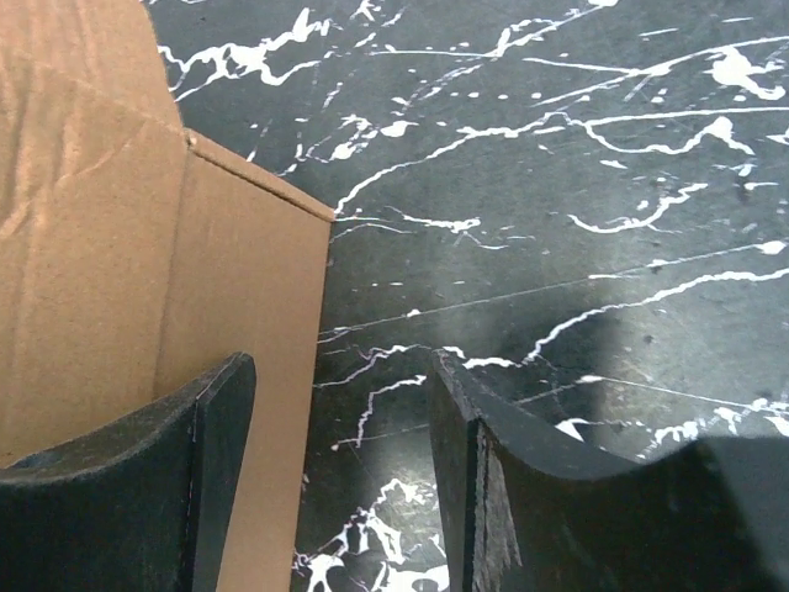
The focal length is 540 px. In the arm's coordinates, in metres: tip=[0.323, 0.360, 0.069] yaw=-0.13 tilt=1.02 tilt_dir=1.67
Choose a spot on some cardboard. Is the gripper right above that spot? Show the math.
Cardboard: pixel (122, 255)
Where the gripper would land: (390, 362)
Gap right in the image ≈ -0.024 m
Gap up in the image ≈ 0.023 m
Image right, in the arm's axes = (cos(yaw), sin(yaw)) = (cos(-0.13), sin(-0.13)) = (0.992, -0.130)
Image up, in the arm's axes = (-sin(yaw), cos(yaw)) = (0.130, 0.992)
Move = gap right × image right + gap up × image up = -0.024 × (0.992, -0.130) + 0.023 × (0.130, 0.992) = (-0.021, 0.026) m
Target = tip + move = (0.323, 0.360) + (-0.021, 0.026) = (0.302, 0.386) m
Distance to move = √((-0.021)² + 0.026²) = 0.033 m
Lined up (within 0.02 m)? 0.033 ≥ 0.02, so no
